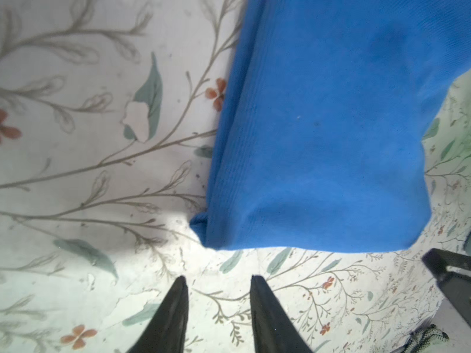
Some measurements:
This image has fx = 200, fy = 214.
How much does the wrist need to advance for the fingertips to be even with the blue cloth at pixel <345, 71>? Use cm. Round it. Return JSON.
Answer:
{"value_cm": 5}
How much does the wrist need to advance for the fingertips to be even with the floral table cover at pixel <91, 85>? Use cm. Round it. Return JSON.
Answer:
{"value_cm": 2}
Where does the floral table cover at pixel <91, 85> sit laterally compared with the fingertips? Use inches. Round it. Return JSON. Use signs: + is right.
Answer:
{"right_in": -2}
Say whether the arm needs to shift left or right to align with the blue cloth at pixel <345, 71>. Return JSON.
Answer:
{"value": "right"}
